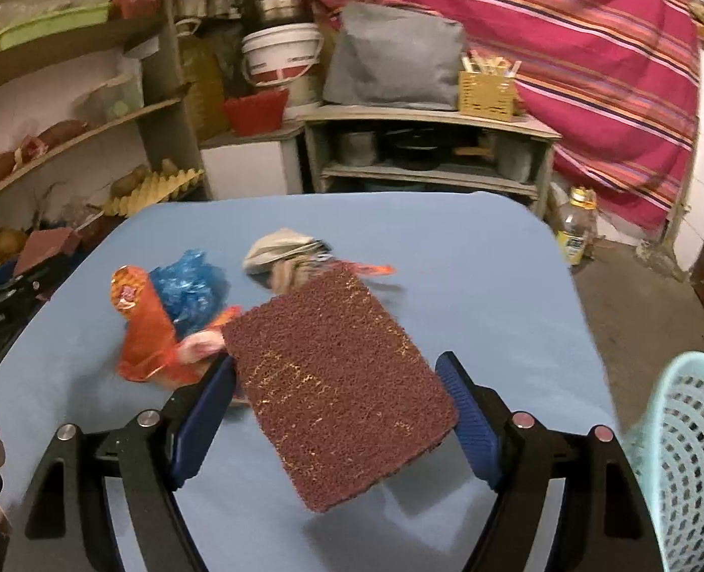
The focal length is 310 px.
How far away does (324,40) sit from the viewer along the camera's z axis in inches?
35.74

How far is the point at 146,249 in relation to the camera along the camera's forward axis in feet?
1.319

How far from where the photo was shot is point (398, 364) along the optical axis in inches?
4.21

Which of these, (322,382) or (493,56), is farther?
(493,56)

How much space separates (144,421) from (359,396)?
0.067 metres

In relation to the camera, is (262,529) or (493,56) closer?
(262,529)

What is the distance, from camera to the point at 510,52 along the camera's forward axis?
0.799m

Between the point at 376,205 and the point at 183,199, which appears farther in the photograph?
the point at 183,199

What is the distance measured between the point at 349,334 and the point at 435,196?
37.7 centimetres

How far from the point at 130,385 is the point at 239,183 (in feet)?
2.764

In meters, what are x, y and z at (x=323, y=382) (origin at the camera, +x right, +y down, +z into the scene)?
(-0.010, 0.033, 0.104)

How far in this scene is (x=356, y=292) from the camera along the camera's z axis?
128 mm

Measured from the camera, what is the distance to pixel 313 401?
9.9cm

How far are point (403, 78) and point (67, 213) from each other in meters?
1.033

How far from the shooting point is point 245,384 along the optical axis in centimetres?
10.5

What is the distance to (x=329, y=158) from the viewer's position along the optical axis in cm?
100.5

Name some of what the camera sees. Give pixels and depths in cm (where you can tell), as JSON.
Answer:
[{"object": "plastic jar", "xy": [577, 231], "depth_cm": 94.9}, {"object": "blue plastic bag", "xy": [192, 284], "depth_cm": 27.8}, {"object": "crumpled beige bag", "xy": [277, 254], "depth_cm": 31.1}, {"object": "pale turquoise basket", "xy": [686, 460]}, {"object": "table", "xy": [484, 284], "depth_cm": 29.2}, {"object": "orange wrapper", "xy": [146, 339], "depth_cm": 22.8}]

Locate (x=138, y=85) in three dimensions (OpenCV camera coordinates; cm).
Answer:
(-62.8, -59.8, 61.8)
